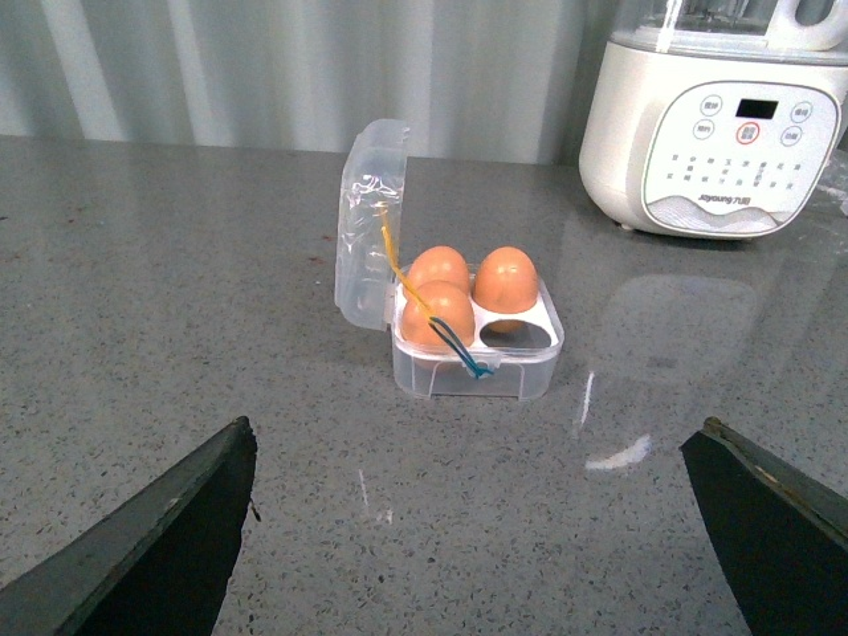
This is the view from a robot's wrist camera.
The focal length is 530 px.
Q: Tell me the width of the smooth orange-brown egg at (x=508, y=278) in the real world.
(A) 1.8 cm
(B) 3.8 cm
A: B
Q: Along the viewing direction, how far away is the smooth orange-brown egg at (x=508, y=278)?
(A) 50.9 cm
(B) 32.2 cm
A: B
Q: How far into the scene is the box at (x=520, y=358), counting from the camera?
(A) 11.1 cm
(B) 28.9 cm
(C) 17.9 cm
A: B
